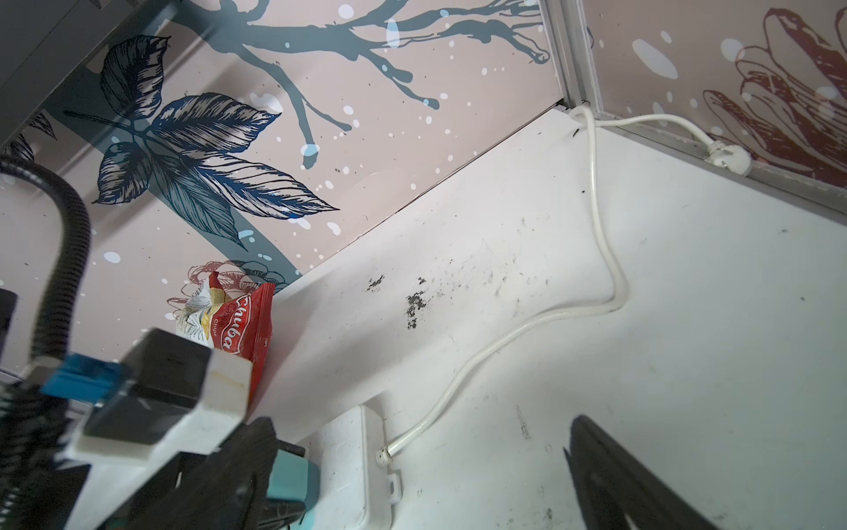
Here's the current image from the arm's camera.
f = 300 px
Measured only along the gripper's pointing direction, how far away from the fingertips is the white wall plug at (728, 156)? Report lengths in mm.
217

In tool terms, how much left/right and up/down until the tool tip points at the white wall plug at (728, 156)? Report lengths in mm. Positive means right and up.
+283, +45

